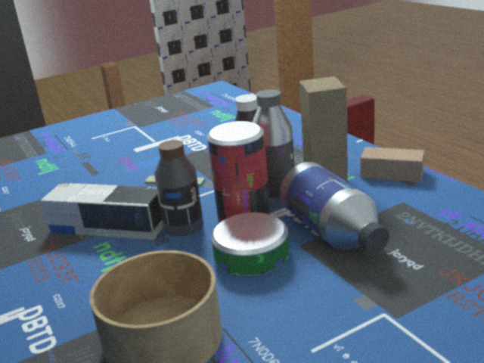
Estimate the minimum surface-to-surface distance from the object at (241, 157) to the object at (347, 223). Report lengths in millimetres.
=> ~14 millimeters
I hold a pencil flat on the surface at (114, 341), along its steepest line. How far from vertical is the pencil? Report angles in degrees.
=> ~0°
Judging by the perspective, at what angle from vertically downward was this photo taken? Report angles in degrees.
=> ~64°
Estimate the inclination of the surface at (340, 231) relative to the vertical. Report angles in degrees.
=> ~5°
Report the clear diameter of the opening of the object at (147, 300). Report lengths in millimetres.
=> ~106 millimeters
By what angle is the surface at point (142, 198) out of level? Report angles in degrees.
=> ~0°
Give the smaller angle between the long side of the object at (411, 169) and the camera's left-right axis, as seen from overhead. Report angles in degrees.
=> ~20°
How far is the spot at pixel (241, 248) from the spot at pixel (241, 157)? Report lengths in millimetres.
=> ~106 millimeters
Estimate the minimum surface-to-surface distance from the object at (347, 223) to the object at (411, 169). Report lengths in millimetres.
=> ~83 millimeters
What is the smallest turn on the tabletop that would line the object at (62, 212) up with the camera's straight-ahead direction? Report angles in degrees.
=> ~72°
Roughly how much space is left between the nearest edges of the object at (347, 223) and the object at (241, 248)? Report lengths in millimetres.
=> ~26 millimeters
